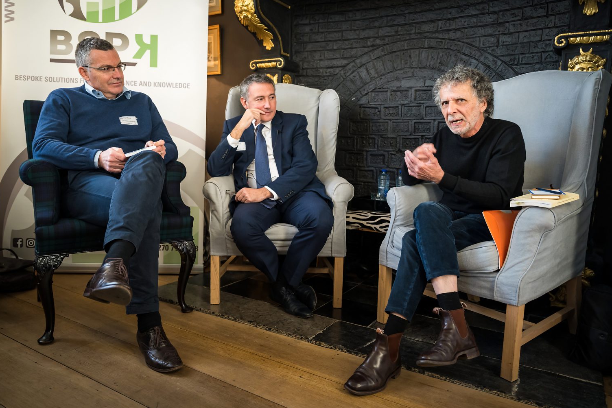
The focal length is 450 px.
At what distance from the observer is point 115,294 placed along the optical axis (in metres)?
1.36

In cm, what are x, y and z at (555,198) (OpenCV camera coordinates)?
(85, -2, 152)

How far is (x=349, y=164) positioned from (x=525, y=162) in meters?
1.25

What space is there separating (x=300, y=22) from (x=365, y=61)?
59cm

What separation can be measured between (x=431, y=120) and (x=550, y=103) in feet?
2.72

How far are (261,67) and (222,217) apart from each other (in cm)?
140

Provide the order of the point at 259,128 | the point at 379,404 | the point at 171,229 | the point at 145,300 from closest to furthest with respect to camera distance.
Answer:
the point at 379,404 → the point at 145,300 → the point at 171,229 → the point at 259,128

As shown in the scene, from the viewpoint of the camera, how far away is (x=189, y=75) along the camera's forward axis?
8.94 ft

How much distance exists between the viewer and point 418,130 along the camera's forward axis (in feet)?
9.23

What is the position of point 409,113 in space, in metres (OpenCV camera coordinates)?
(0.66, -0.57, 2.83)

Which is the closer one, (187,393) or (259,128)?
(187,393)

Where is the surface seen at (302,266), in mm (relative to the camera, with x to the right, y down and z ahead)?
(-14, 293, 2100)

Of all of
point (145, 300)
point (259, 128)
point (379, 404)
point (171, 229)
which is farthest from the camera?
point (259, 128)

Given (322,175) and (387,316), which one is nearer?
(387,316)

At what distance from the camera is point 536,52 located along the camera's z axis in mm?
2439

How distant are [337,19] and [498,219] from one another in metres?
1.98

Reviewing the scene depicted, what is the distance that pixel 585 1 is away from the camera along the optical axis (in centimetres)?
209

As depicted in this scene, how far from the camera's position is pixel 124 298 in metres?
1.38

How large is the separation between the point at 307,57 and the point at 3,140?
1993 millimetres

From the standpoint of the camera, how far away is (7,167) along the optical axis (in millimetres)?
2636

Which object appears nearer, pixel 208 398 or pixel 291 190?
pixel 208 398

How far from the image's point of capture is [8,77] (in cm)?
257

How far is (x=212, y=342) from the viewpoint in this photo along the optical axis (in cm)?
180
